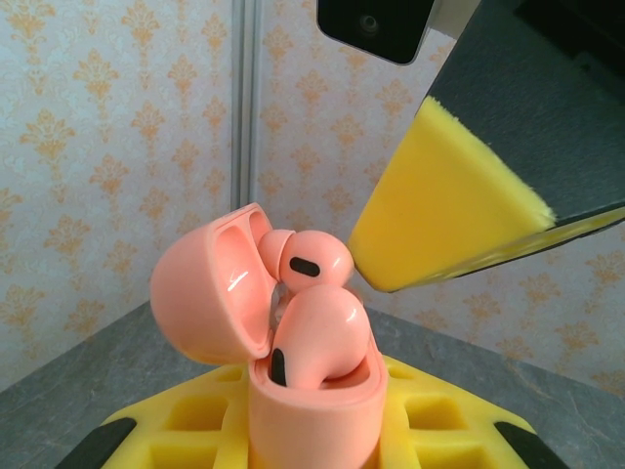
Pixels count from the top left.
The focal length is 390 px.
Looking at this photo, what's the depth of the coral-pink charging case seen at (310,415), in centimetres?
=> The depth is 5.1 centimetres.
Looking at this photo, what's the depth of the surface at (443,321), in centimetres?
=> The depth is 69.0 centimetres.
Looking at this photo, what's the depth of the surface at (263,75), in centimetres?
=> The depth is 67.5 centimetres.
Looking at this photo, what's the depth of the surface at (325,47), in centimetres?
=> The depth is 61.1 centimetres.
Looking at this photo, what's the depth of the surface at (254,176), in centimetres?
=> The depth is 75.4 centimetres.
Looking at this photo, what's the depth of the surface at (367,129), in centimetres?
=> The depth is 62.9 centimetres.
